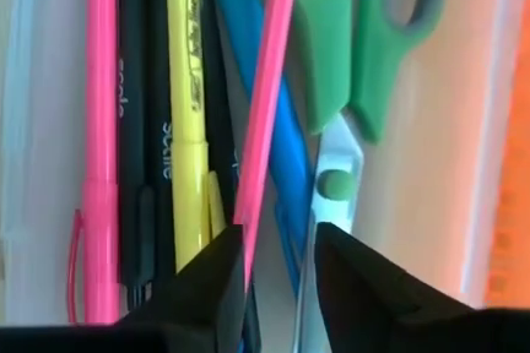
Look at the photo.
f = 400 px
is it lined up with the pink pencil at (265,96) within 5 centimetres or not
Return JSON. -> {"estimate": true}
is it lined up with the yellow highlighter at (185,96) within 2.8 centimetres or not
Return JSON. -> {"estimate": false}
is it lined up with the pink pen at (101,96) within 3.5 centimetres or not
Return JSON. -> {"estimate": false}
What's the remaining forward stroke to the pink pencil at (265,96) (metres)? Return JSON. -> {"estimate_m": 0.021}
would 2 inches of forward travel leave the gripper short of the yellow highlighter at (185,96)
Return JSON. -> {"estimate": false}
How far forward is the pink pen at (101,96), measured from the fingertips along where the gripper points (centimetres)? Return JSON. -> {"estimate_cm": 2.8}
